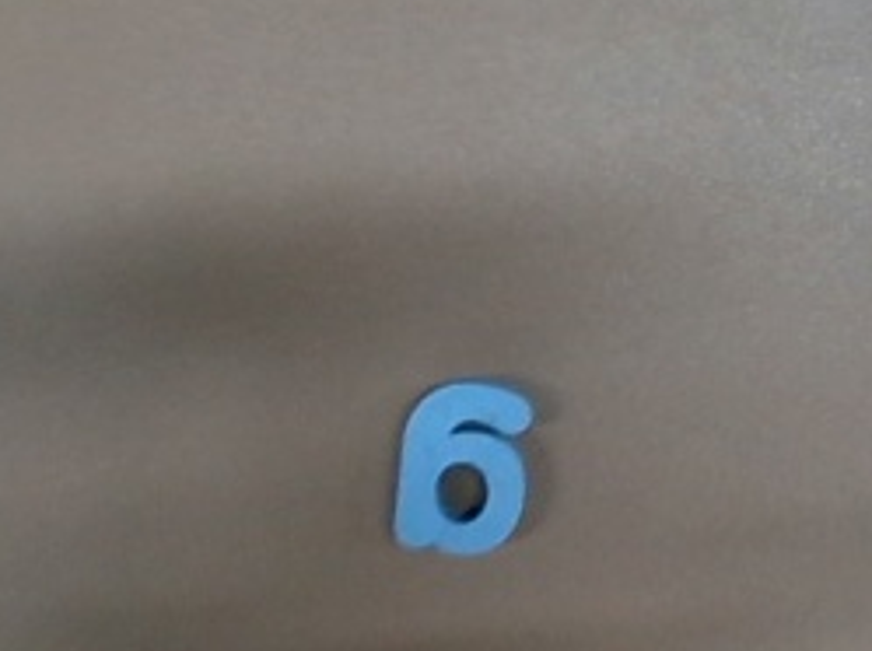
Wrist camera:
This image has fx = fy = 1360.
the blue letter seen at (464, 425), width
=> 2.4 centimetres
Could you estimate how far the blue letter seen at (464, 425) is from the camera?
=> 25.8 centimetres
